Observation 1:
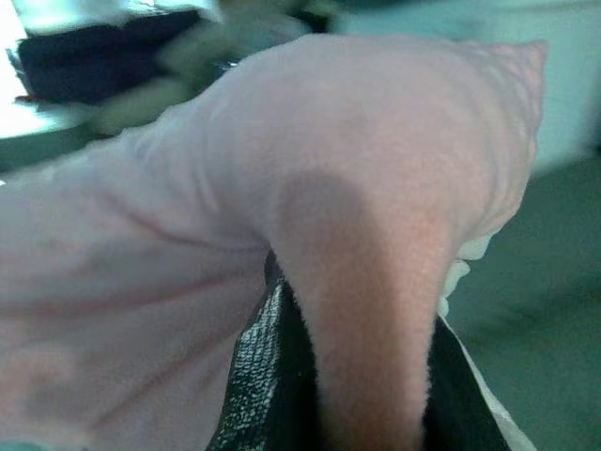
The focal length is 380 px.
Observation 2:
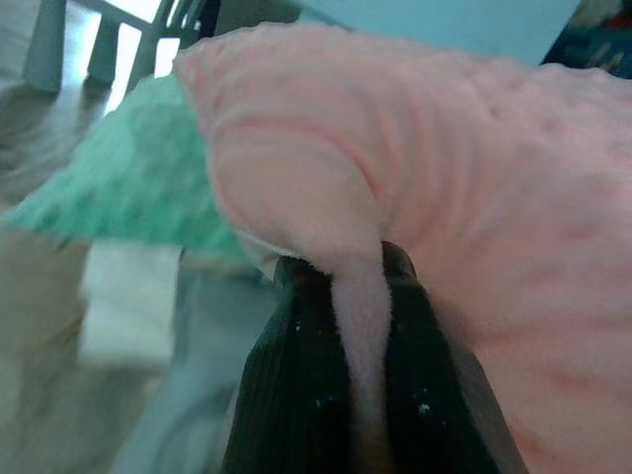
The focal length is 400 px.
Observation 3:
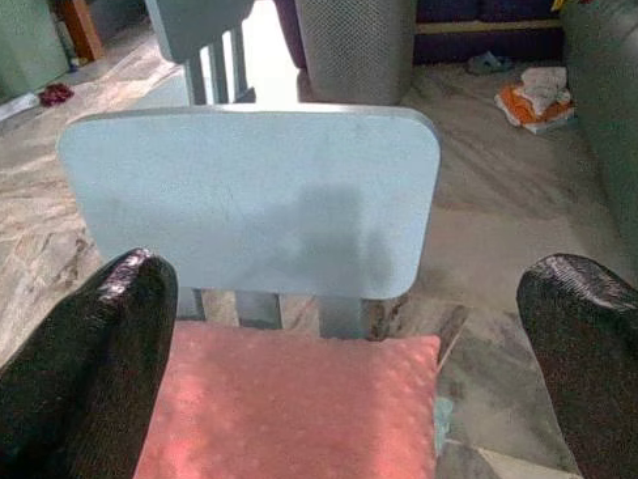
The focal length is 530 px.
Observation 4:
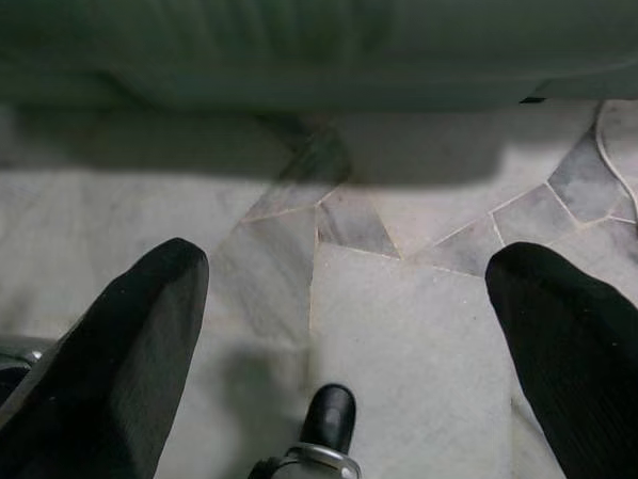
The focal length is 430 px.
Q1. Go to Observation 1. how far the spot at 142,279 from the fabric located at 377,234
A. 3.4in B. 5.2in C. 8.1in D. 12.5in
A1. A

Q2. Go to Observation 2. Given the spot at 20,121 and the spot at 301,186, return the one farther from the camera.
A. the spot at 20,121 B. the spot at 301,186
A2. A

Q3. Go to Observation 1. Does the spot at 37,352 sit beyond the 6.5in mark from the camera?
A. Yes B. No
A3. B

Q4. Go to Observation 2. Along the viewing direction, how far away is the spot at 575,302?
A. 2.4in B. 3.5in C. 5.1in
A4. B

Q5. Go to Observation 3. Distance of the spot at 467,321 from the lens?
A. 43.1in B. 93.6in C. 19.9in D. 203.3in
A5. A

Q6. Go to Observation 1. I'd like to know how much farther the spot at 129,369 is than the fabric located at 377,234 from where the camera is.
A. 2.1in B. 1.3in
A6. A

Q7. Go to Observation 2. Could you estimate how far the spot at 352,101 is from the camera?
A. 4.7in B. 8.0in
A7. A

